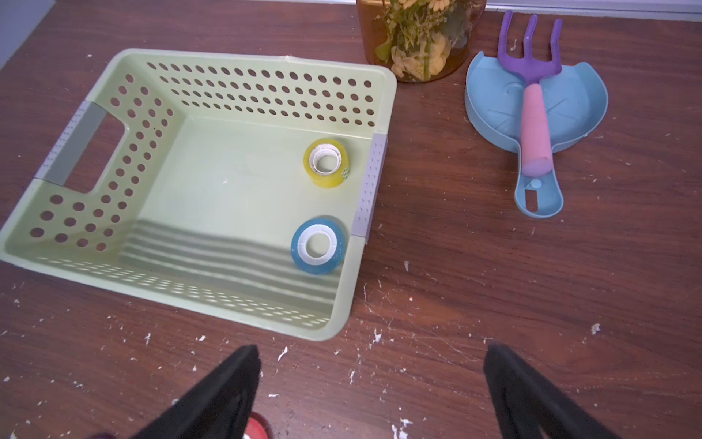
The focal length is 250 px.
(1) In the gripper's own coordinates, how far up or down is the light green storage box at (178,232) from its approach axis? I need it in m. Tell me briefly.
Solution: Move the gripper 0.05m down.
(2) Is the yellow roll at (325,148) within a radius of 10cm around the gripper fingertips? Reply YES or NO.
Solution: NO
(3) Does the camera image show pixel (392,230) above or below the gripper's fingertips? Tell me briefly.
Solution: Pixel (392,230) appears above the gripper's fingertips in the camera image.
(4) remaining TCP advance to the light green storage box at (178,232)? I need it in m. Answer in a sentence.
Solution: Depth-wise, along the approach, the light green storage box at (178,232) lies in front of the fingers by 0.19m.
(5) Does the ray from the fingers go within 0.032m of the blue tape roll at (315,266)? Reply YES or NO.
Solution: NO
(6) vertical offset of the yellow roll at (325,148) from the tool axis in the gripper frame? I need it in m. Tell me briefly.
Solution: Shift 0.03m up.
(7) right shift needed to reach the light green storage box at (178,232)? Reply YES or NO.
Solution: NO
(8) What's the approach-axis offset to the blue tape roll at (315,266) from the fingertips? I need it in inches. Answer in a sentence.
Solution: The approach depth from the fingertips to the blue tape roll at (315,266) is about 6in.
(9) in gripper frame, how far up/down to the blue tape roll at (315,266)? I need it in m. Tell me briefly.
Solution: You'd move 0.06m down.
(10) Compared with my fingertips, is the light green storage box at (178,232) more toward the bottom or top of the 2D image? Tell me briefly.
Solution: The light green storage box at (178,232) is nearer the top of the 2D image than the fingertips.
